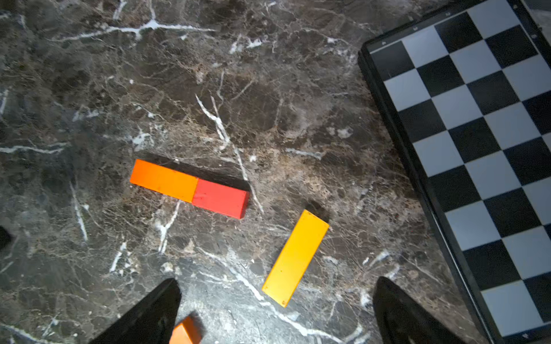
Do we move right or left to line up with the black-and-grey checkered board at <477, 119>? Right
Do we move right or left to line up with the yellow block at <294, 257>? Right
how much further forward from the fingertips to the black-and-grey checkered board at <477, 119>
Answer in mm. 117 mm
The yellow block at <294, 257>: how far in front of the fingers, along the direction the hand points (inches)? 3.2 in
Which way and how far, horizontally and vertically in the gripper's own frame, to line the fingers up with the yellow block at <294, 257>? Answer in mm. Right: 21 mm; down: 71 mm
